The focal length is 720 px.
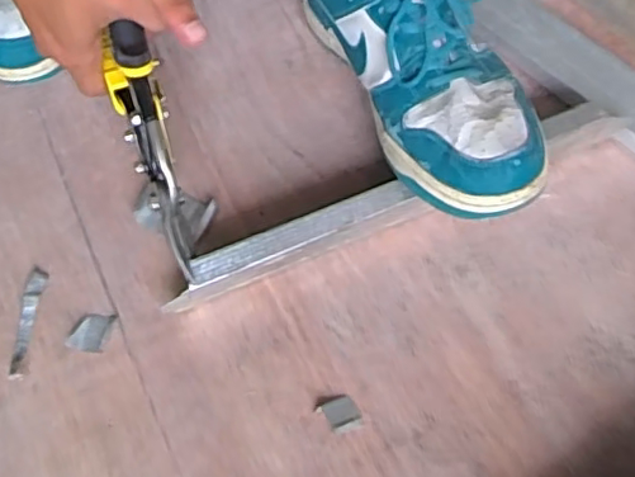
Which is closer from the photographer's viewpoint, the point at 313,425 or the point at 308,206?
the point at 313,425

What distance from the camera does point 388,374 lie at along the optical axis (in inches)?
19.20

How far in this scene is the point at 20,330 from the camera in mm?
485

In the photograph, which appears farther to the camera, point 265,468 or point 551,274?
point 551,274

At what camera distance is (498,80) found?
0.48m

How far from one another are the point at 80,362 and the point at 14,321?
56 mm

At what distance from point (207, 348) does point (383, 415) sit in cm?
12.6

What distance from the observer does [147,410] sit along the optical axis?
470mm

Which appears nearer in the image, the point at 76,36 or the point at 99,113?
the point at 76,36

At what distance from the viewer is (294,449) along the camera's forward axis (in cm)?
46.3

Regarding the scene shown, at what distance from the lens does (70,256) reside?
1.676 feet

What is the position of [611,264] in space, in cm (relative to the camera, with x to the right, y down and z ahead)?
(21.0, 1.9, 51.8)

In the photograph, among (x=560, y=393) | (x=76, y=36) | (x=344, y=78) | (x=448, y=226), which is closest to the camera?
(x=76, y=36)

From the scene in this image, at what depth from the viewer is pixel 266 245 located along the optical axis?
463mm

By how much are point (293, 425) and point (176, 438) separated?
0.249 ft

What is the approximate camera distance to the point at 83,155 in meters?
0.55

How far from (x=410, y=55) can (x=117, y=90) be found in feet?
0.65

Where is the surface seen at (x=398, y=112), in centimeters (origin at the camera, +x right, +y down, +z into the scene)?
(5.3, -8.2, 47.0)

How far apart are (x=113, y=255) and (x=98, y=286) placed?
24mm

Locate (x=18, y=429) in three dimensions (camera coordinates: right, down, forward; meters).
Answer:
(-0.194, 0.124, 0.462)

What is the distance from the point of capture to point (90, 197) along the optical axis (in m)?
0.53

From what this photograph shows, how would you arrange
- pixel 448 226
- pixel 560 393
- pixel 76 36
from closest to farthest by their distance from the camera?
1. pixel 76 36
2. pixel 560 393
3. pixel 448 226

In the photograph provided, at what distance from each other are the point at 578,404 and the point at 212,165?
30.6cm
